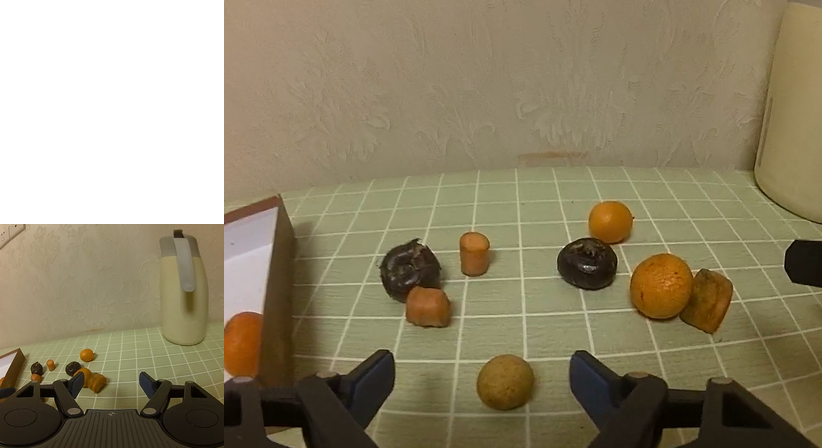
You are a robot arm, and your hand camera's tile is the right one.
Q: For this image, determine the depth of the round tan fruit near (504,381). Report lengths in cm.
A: 16.7 cm
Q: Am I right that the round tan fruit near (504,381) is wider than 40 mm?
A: No
